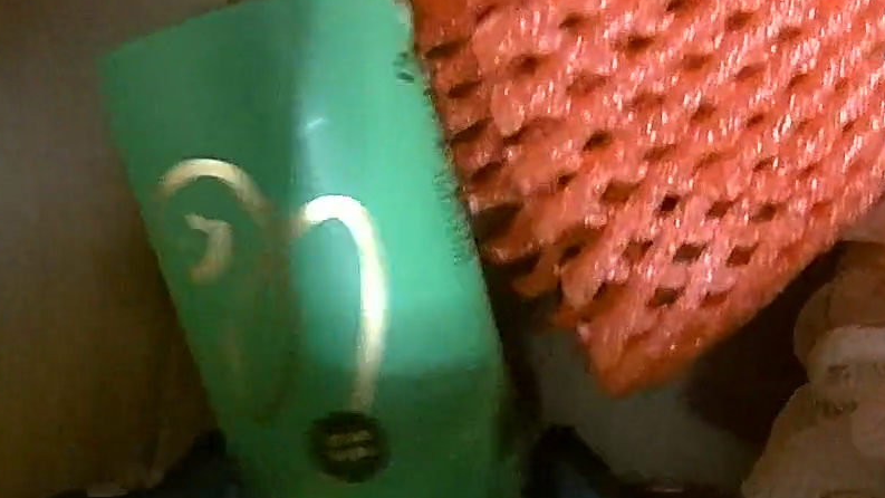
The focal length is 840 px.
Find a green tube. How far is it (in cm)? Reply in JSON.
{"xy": [308, 277], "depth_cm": 10.7}
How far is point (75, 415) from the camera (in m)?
0.150
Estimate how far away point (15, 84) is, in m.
0.134
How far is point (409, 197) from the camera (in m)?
0.108
